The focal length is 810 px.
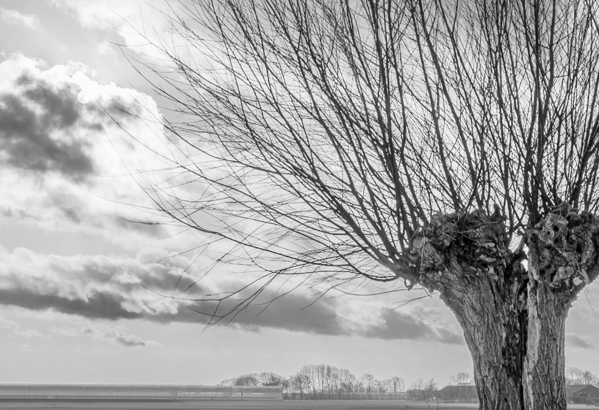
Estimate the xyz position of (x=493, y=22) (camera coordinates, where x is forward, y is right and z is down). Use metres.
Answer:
(8.36, 1.99, -1.87)

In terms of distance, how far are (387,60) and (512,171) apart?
5.72 ft

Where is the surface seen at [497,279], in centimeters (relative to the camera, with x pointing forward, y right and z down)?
(885, 213, 80)

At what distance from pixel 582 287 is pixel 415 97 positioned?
289 cm

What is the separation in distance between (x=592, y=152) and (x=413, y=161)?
1.82 m

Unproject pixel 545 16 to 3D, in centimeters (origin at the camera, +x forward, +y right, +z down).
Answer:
(825, 247, -190)

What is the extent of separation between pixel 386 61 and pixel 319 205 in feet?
5.80

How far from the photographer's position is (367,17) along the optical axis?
8.50 metres

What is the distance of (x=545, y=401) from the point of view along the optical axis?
8.56 meters

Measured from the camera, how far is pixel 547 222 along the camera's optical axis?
8612 millimetres

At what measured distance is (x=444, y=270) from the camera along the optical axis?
8.97m

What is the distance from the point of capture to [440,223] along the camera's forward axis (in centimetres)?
880

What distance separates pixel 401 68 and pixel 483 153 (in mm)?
1211

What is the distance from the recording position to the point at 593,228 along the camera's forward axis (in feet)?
28.6

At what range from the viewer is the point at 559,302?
898cm

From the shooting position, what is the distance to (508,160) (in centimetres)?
835

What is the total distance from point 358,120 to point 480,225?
171 cm

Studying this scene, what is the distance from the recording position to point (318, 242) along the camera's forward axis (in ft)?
30.3
